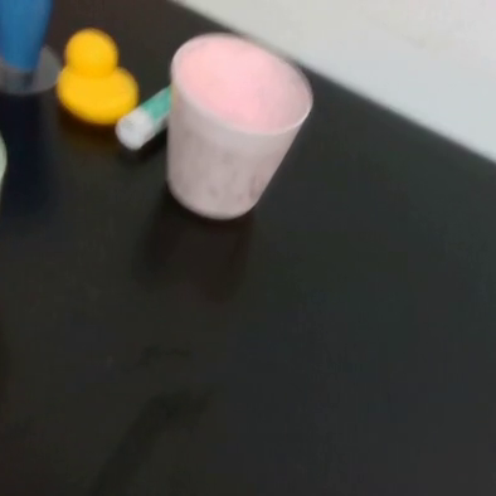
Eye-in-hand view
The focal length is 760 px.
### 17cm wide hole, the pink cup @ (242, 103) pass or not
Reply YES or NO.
YES.

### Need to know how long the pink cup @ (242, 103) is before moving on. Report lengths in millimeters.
108mm.

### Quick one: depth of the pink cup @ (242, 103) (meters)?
0.489m.

